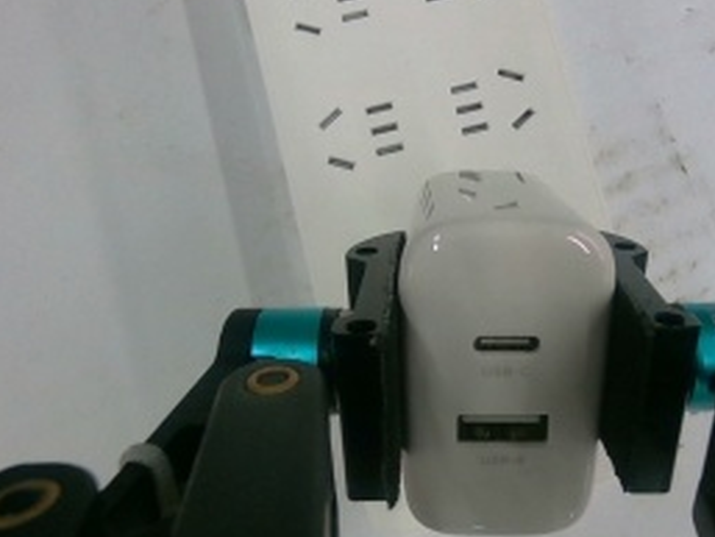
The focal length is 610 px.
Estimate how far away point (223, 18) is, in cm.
20.7
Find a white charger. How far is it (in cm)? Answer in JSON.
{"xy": [504, 285], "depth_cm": 9.2}
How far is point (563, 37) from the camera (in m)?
0.208
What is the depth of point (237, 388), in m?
0.074
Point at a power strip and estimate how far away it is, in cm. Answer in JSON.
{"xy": [415, 76], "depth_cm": 17.4}
